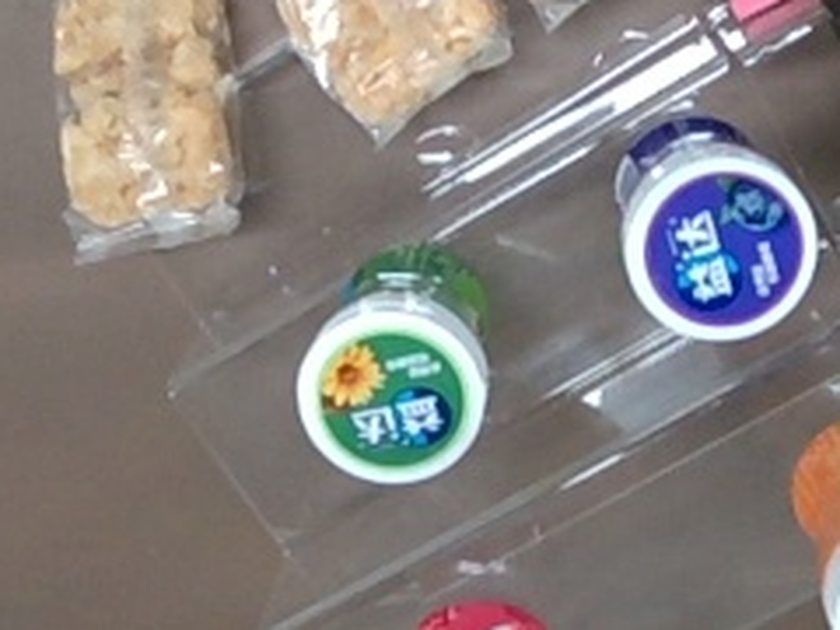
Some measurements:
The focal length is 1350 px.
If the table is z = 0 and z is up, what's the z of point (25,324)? 0.0 cm
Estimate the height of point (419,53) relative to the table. 5.2 cm
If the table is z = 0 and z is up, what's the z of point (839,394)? 14.7 cm
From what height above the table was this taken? 54.3 cm
